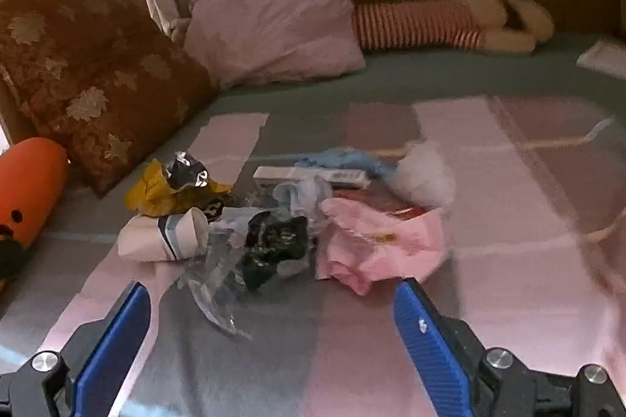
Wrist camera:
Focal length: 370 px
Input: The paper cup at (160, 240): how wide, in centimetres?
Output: 5.0 cm
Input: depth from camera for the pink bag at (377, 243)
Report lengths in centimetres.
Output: 30.1 cm
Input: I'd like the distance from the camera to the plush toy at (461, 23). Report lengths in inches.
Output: 36.9 in
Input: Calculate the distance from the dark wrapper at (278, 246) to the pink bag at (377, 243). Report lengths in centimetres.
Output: 8.5 cm
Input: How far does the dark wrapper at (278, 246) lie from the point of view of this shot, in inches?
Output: 12.6 in
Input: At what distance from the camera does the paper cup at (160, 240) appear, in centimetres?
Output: 37.1 cm
